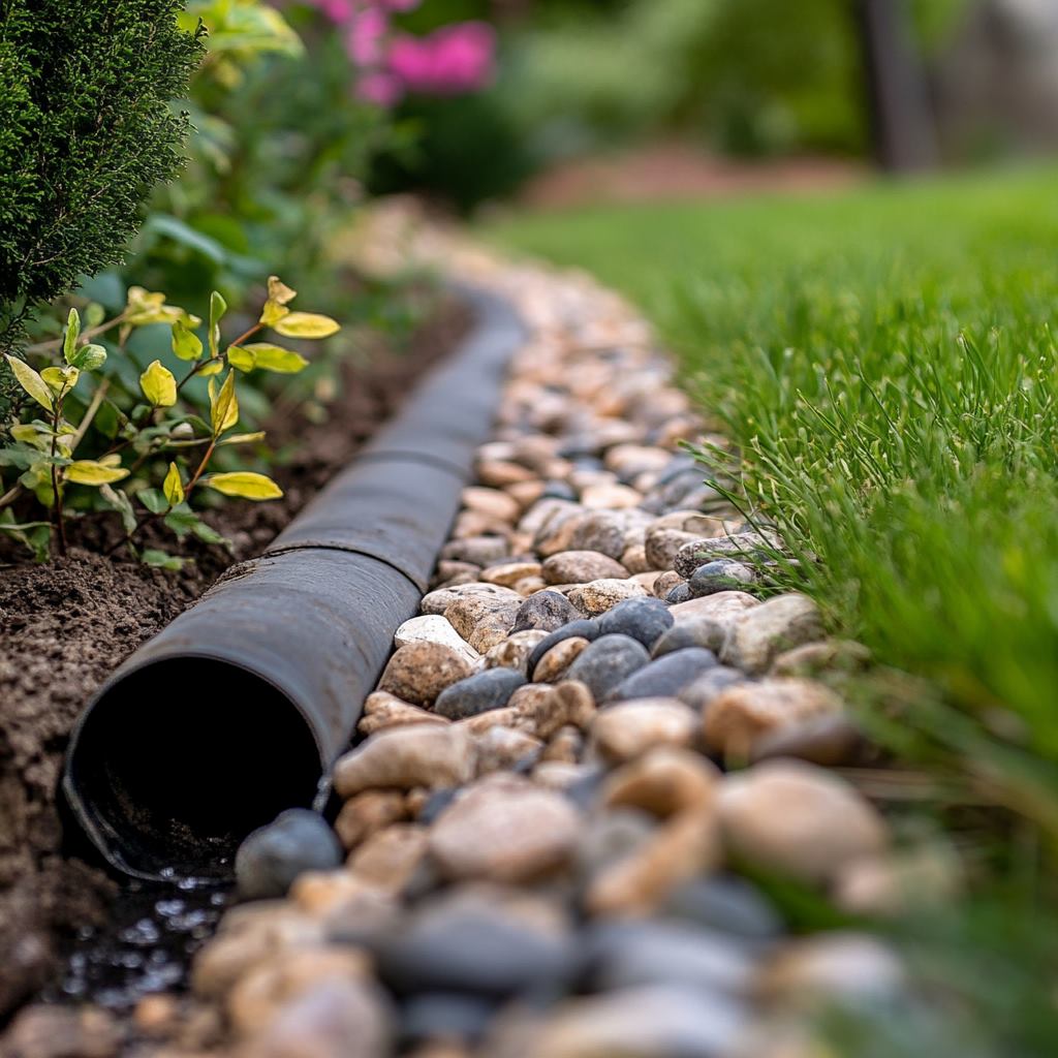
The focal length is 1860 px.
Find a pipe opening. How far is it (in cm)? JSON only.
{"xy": [189, 766], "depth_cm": 82.6}
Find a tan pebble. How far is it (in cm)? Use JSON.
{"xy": [798, 820], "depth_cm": 60.4}
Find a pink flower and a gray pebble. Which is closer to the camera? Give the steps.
Pink flower: at (444, 59), depth ~ 242.5 cm
Gray pebble: at (284, 853), depth ~ 71.2 cm
Depths: 71.2 < 242.5
Answer: gray pebble
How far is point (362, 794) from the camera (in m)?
0.740
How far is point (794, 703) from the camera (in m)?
0.692
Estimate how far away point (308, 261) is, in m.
1.443
